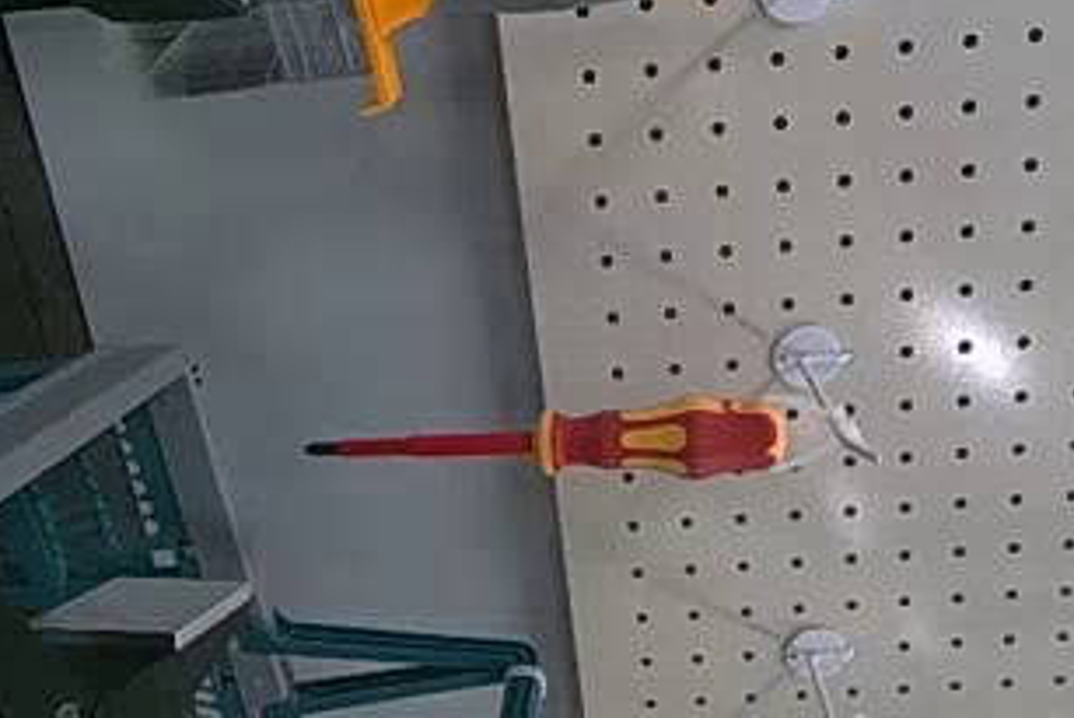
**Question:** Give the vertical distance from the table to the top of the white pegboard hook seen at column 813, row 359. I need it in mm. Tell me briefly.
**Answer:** Its top is 33 mm up.

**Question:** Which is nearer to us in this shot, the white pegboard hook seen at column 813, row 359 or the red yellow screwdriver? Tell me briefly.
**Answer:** It looks like the red yellow screwdriver is nearer.

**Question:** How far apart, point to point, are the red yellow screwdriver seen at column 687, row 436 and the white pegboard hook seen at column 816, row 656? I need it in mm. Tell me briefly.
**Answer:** It's about 211 mm.

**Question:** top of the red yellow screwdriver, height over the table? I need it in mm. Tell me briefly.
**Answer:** It reaches 123 mm.

